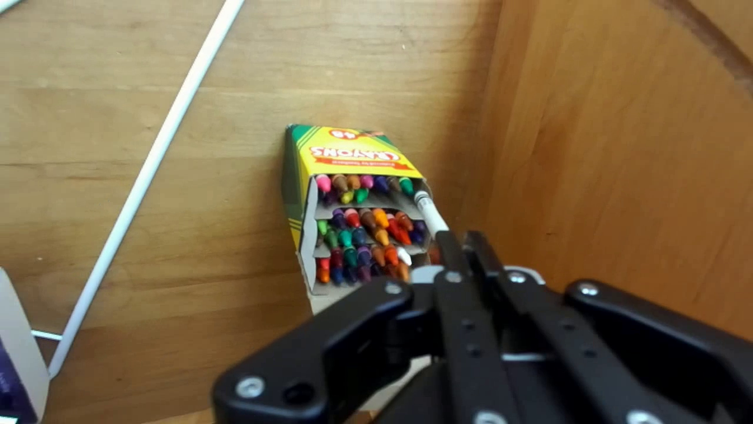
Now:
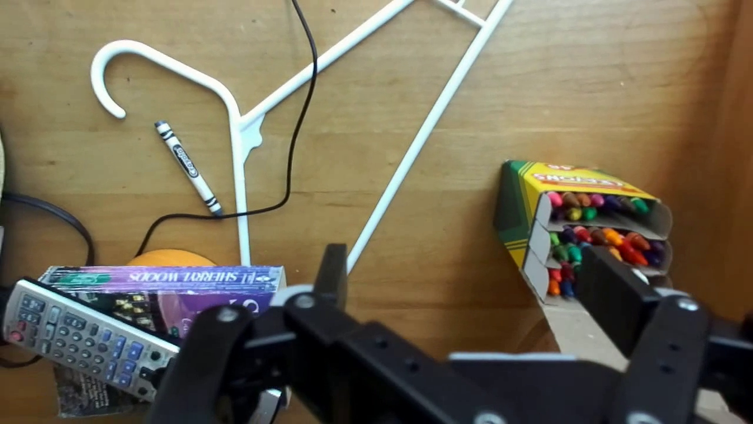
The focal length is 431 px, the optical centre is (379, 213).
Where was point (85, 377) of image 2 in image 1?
out of view
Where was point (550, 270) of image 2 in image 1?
[318, 259]
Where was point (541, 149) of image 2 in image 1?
[326, 113]
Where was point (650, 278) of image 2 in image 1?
[413, 256]
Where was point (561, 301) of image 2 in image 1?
[331, 288]
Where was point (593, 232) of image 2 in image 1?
[363, 215]
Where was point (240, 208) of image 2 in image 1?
out of view
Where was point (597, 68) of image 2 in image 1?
[379, 27]
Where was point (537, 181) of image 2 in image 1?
[312, 158]
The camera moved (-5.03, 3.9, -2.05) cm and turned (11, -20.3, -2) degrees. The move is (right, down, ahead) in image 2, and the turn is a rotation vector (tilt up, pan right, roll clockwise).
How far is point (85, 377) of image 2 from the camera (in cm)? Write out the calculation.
Match in image 1: out of view, so can't triangulate
Estimated depth ≈ 31.7 cm
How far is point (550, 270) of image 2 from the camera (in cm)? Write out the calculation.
Match in image 1: (318, 259)
Lens distortion: small
Corrected for the turn = (318, 259) rotated by (-11, 20.3, 2) degrees = (470, 348)
Parallax in x = 470 - 550 = -80 px
Pixels from centre = 470 - 379 = 91 px
Depth = (focal length · move right - pixels from centre · move ahead) / parallax = (431 · (-5.03) - 91 · (-2.05)) / (-80) = (-2167.93 - (-186.55)) / (-80) = -1981.38 / (-80) = 24.8 cm
